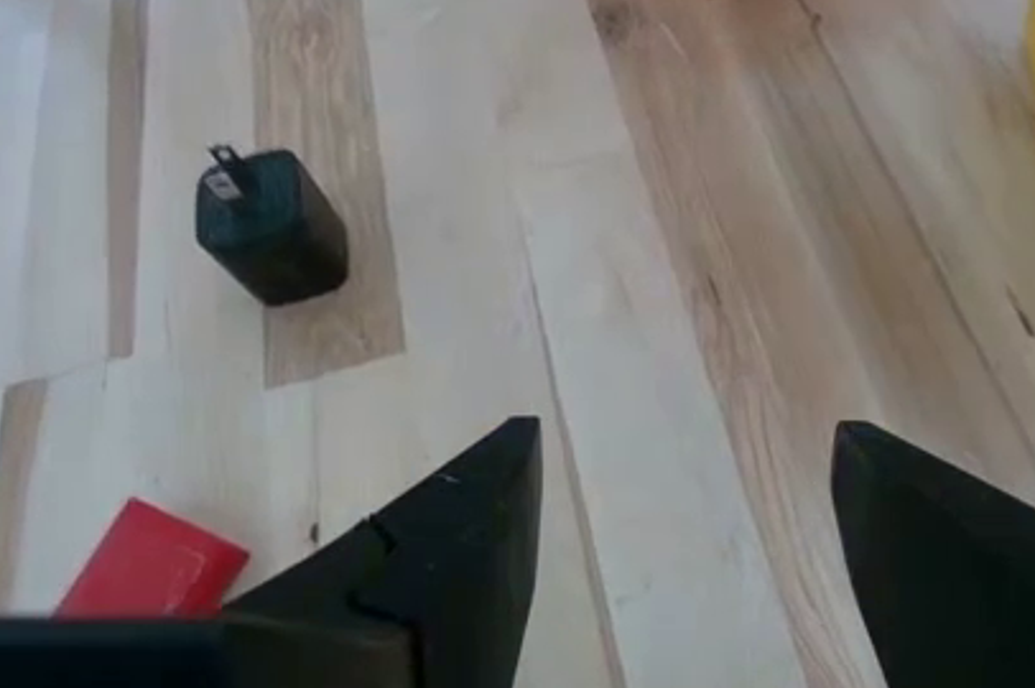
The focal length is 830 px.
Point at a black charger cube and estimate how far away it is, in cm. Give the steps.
Pixel: (271, 228)
Edges: (215, 168), (336, 288)
Size in pixels = sqrt((336 - 215)^2 + (288 - 168)^2) = 170 px
True size: about 5.1 cm
Depth = focal length * true size / size in pixels = 830 * 5.1 / 170 = 24.9 cm
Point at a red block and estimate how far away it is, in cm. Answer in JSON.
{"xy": [151, 559], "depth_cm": 22.2}
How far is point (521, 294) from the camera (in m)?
0.265
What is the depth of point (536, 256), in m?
0.271
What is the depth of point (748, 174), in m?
0.277
